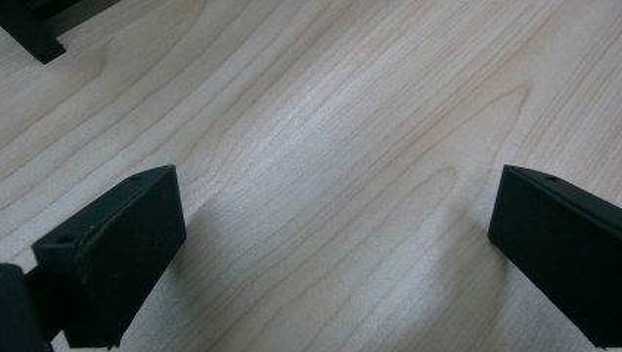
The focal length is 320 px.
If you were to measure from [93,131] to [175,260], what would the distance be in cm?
5.9

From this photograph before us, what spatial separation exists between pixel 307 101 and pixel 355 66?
0.088 feet

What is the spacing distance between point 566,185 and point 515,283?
0.134ft

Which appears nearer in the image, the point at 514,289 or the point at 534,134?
the point at 514,289

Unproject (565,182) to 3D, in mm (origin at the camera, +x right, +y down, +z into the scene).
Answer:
(63, 2, 77)

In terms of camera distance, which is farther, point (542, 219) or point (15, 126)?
point (15, 126)

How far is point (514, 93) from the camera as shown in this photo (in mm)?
129

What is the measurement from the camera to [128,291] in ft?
0.211

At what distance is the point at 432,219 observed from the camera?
4.24 inches

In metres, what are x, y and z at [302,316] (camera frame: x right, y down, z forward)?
(-0.002, 0.043, 0.096)

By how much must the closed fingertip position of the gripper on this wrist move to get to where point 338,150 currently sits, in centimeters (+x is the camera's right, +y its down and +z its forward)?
(0.0, -1.6, 0.4)

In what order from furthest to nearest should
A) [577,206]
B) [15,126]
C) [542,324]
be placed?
[15,126] > [542,324] > [577,206]

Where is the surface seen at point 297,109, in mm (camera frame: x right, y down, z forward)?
(-5, -26, 123)

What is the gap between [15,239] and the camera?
0.103m

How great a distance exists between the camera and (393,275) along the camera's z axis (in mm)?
101

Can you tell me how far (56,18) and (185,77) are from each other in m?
0.059

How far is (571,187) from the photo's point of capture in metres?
0.075

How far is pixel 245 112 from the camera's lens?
0.399 ft

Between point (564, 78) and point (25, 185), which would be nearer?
point (25, 185)

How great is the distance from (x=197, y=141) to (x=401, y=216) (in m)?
0.078

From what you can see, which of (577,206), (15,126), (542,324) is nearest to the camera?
(577,206)

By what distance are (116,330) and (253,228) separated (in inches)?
1.98

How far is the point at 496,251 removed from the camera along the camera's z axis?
0.343ft

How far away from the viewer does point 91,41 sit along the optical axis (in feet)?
0.437

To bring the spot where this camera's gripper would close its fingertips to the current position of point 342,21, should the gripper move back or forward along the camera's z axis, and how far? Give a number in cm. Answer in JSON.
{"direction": "forward", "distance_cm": 2.9}

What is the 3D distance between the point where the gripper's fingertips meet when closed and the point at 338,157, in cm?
1.4

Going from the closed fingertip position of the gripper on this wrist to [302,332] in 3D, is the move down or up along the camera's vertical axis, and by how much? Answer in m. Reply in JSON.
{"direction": "down", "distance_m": 0.040}
